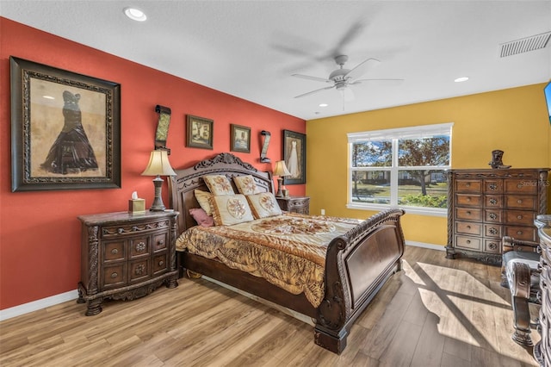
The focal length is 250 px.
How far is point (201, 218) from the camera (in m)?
3.345
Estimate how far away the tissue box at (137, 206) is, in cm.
282.0
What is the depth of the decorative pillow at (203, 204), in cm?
351.2
